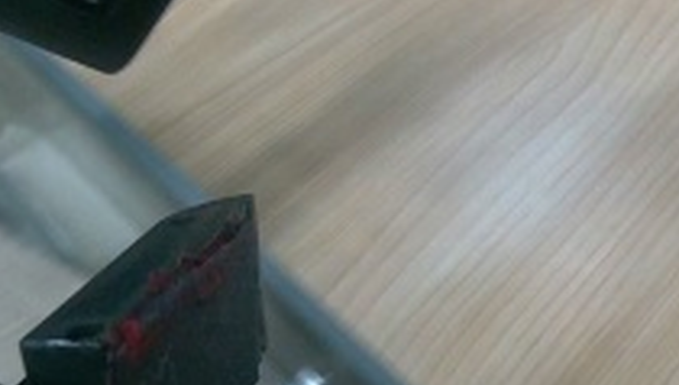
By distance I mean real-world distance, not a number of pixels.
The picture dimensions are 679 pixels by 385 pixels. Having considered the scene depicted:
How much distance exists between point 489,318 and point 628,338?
4.5 cm

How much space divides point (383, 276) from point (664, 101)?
0.129m

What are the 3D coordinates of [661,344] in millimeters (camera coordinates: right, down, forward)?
(101, 48, 205)

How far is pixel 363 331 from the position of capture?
0.749ft

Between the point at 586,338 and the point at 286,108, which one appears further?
the point at 286,108

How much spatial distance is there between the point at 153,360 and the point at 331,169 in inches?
7.67

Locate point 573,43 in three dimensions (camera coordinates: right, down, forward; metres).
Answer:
(0.097, -0.062, 0.278)

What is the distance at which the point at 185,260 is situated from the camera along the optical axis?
83mm

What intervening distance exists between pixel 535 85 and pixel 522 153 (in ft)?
0.110

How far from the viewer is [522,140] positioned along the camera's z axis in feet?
0.844

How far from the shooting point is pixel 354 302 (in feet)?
0.768

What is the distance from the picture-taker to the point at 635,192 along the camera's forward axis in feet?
0.775

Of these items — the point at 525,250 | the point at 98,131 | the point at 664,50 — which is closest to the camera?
the point at 98,131

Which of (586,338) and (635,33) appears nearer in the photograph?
(586,338)

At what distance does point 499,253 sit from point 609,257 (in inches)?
1.47

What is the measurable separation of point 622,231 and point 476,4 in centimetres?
12.4

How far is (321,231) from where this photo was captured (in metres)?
0.252

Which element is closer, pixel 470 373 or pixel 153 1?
pixel 153 1

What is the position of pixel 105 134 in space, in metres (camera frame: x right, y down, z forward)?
(-0.057, -0.014, 0.189)

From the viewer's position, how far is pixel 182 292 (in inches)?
3.11

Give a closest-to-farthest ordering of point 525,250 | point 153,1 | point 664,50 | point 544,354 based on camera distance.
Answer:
1. point 153,1
2. point 544,354
3. point 525,250
4. point 664,50

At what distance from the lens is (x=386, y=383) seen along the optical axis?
0.410ft

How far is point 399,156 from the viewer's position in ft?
0.863
